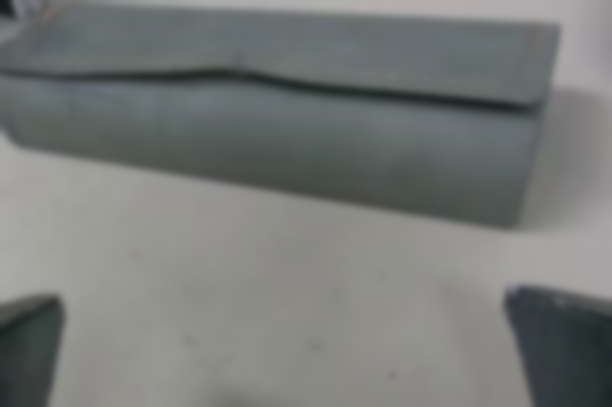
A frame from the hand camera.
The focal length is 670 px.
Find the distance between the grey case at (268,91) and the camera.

16.0 centimetres

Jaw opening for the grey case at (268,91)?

4.7 centimetres

